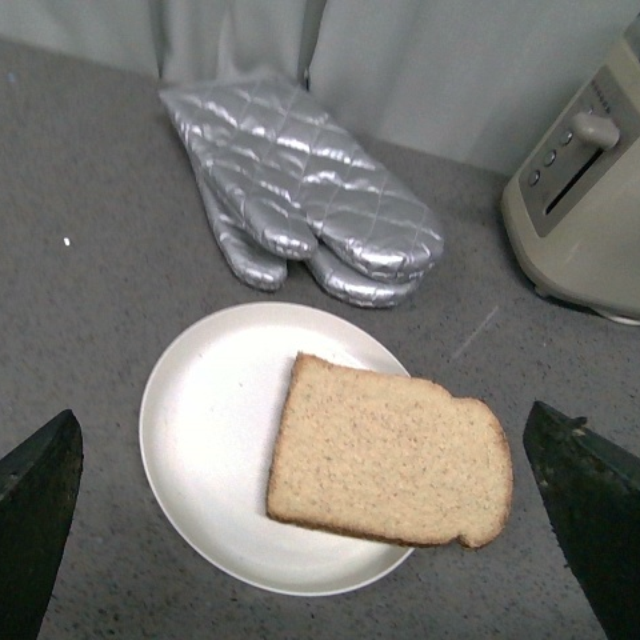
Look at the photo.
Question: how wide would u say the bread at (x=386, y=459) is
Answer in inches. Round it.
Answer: 5

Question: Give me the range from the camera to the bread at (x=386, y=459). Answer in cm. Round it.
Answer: 32

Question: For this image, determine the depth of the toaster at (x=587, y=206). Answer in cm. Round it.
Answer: 40

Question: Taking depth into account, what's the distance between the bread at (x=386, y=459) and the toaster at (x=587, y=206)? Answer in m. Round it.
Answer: 0.26

